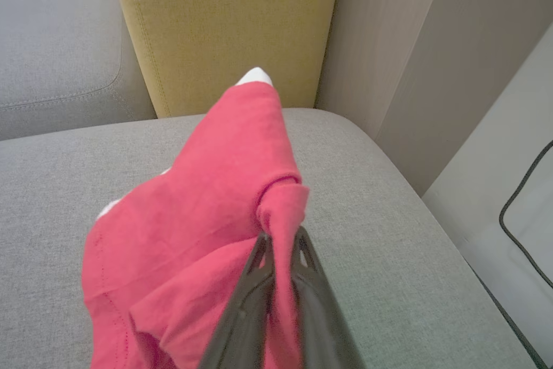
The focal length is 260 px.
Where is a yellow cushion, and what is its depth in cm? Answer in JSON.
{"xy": [202, 39], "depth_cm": 36.4}
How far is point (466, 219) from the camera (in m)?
0.56
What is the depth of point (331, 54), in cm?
45.9
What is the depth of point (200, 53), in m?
0.38
